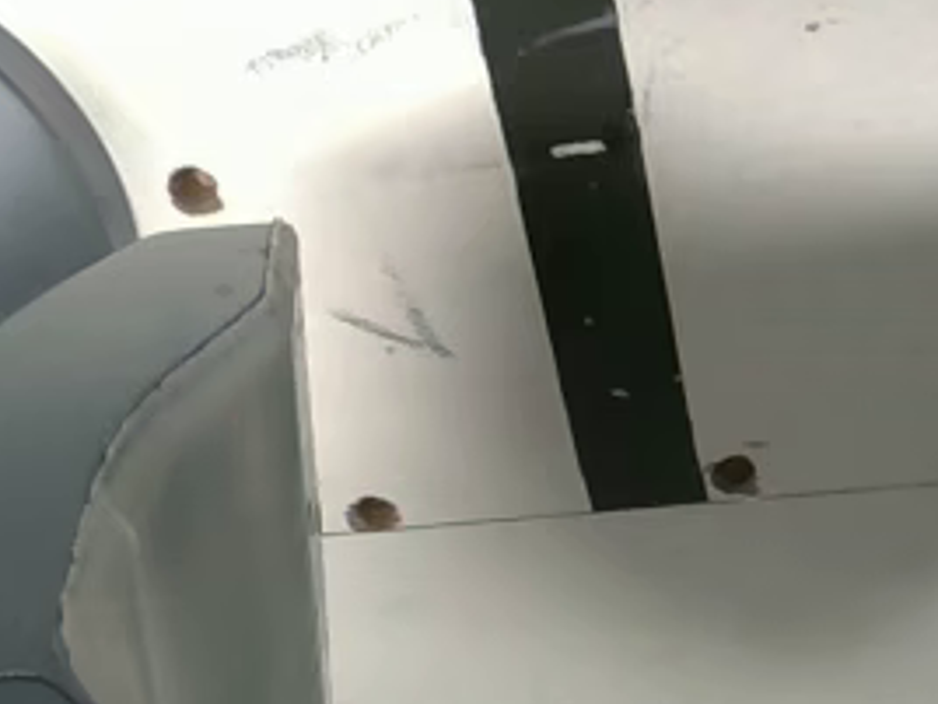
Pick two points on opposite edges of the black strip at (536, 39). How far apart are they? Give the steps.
Physical span ~ 2.0 cm
Endpoints: (485, 49), (619, 23)
Span in pixels = sqrt((619 - 485)**2 + (49 - 23)**2) = 136 px
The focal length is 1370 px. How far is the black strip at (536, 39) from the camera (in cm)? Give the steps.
Depth = focal length * physical span / span in pixels = 1370 * 2.0 / 136 = 20.1 cm
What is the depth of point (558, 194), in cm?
21.3
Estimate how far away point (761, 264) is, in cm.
21.2
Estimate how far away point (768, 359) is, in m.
0.22
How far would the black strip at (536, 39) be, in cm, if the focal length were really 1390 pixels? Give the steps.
Depth = focal length * physical span / span in pixels = 1390 * 2.0 / 136 = 20.4 cm
